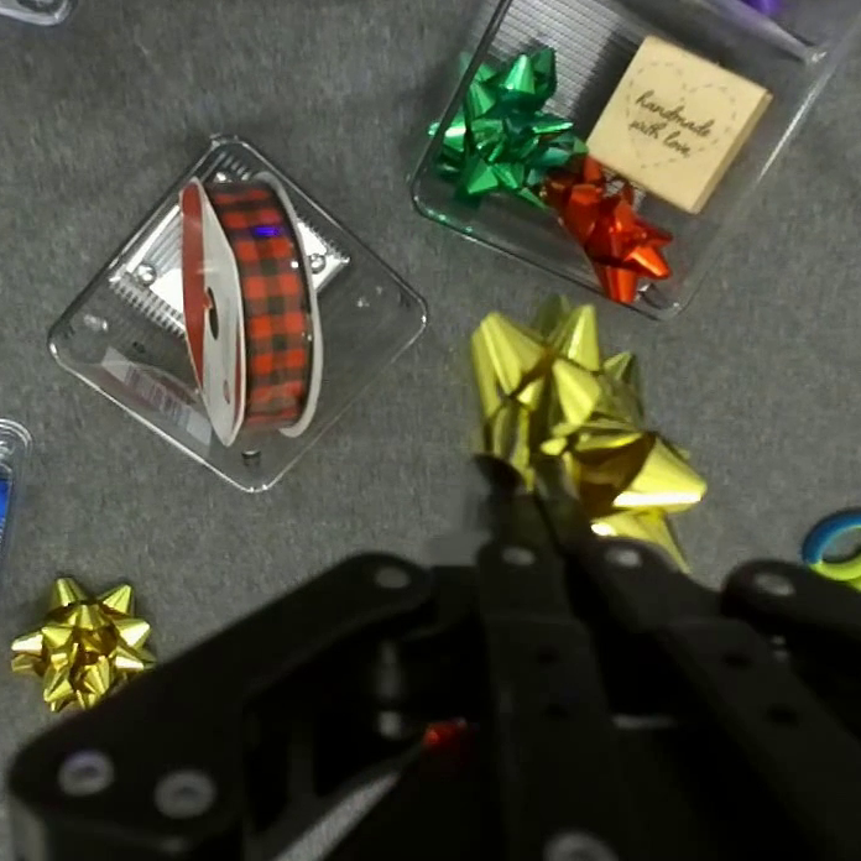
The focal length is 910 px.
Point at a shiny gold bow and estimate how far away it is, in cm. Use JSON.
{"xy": [83, 652], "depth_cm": 43.2}
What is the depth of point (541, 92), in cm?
36.0
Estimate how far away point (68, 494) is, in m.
0.423
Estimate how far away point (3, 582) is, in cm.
43.6
